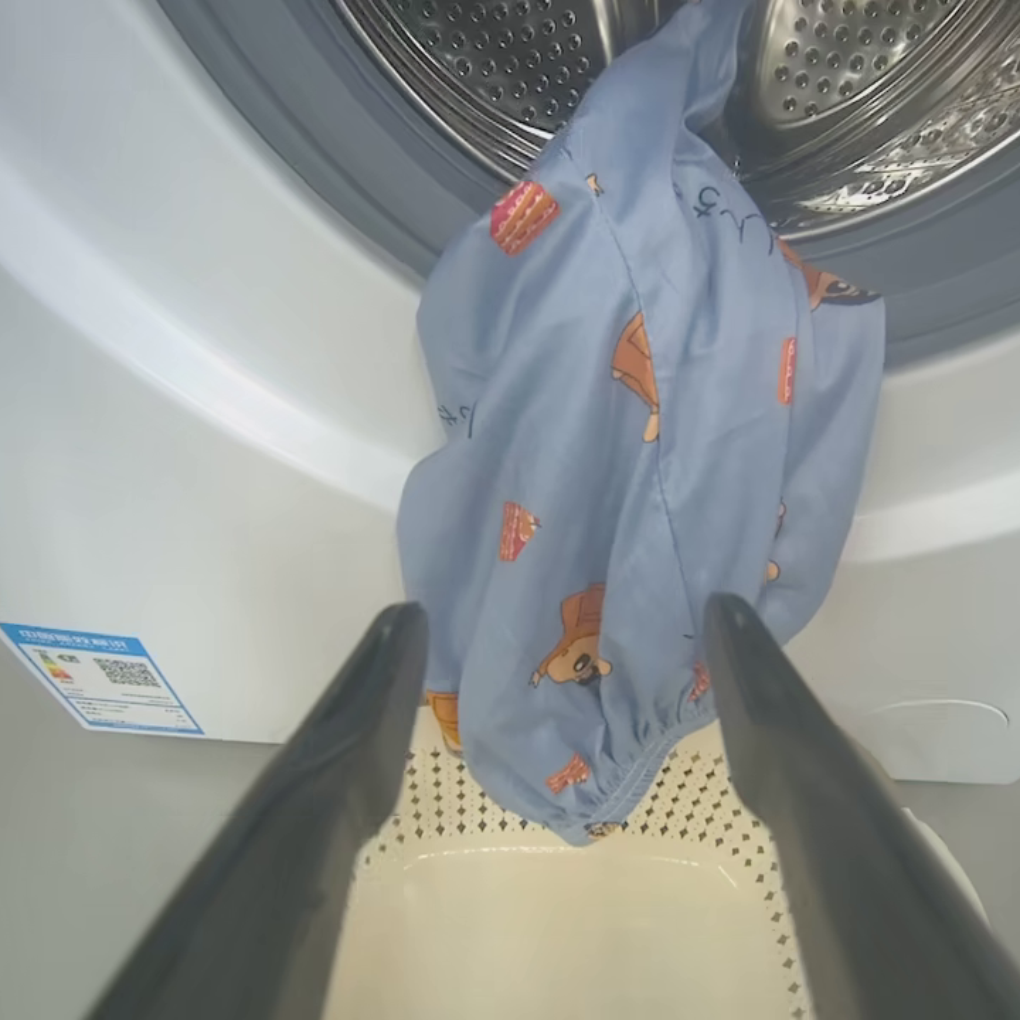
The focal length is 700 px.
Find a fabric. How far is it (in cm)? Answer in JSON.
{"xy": [658, 359], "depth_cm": 17.8}
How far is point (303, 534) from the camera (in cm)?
25.0
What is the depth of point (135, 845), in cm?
36.0
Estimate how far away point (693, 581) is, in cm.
20.4
